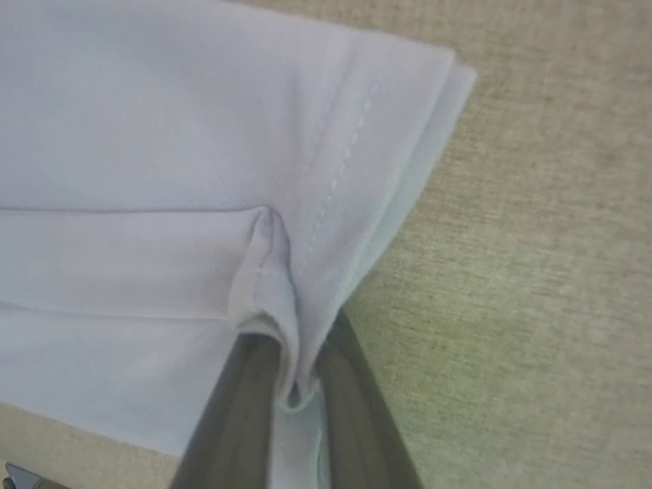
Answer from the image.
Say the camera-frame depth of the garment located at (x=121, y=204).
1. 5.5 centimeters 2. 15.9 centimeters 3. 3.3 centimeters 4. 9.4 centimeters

4. 9.4 centimeters

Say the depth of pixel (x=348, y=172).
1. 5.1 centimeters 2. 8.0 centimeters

2. 8.0 centimeters

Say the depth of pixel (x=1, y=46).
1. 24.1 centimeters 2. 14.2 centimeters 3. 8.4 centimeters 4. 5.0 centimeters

3. 8.4 centimeters

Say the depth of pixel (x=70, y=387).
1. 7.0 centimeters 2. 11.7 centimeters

2. 11.7 centimeters

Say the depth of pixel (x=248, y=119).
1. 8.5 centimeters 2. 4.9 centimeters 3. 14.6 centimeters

1. 8.5 centimeters

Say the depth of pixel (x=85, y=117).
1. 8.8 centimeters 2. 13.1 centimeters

1. 8.8 centimeters

